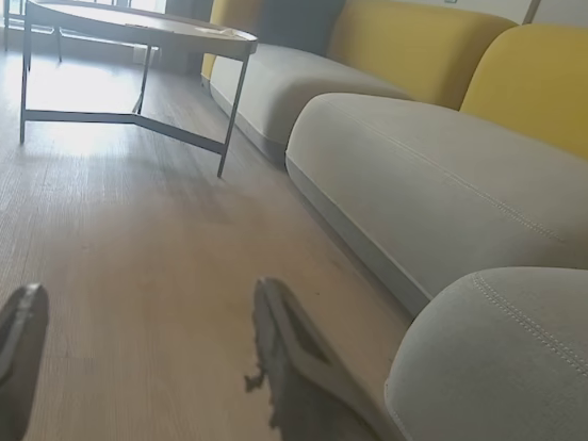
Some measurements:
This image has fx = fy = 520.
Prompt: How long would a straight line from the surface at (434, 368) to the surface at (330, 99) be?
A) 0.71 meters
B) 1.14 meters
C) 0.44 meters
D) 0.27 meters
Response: B

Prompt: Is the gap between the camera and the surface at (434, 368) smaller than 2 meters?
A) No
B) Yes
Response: B

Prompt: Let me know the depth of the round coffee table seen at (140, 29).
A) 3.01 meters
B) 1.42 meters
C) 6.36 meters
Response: B

